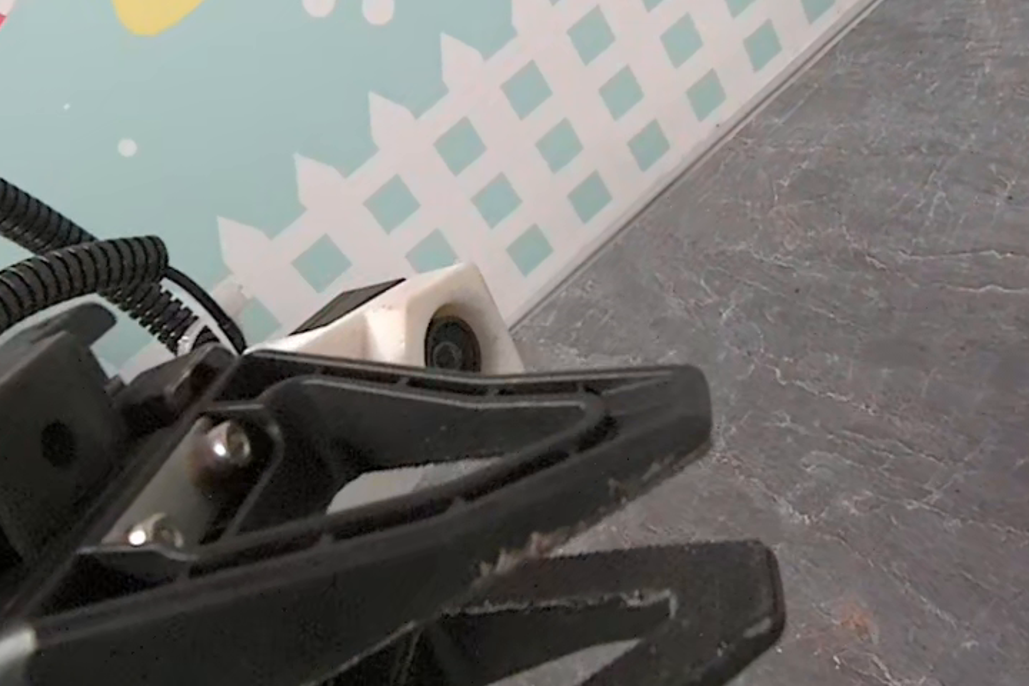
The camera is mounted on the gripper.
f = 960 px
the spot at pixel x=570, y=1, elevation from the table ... 11 cm
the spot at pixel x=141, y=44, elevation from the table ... 26 cm
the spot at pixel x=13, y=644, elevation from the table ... 33 cm
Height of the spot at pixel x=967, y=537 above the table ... 0 cm
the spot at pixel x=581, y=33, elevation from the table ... 9 cm
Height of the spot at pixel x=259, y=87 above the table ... 20 cm
